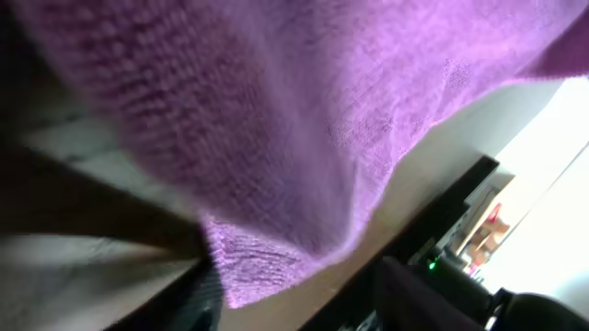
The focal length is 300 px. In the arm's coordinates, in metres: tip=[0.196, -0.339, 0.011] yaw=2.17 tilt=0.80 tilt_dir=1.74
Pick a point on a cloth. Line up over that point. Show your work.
Cloth: pixel (277, 102)
Going straight down, the gripper lands at: (275, 252)
Offset right in the image ≈ 0.009 m
Offset up in the image ≈ 0.051 m
Image right, in the arm's axes = (cos(yaw), sin(yaw)) = (cos(2.17), sin(2.17)) = (-0.564, 0.826)
Image up, in the arm's axes = (-sin(yaw), cos(yaw)) = (-0.826, -0.564)
Move = offset right × image right + offset up × image up = 0.009 × (-0.564, 0.826) + 0.051 × (-0.826, -0.564) = (-0.047, -0.021) m
Target = tip + move = (0.196, -0.339) + (-0.047, -0.021) = (0.149, -0.360) m
Length of the move = √((-0.047)² + (-0.021)²) = 0.051 m
Already lined up (within 0.02 m)? 0.051 ≥ 0.02, so no
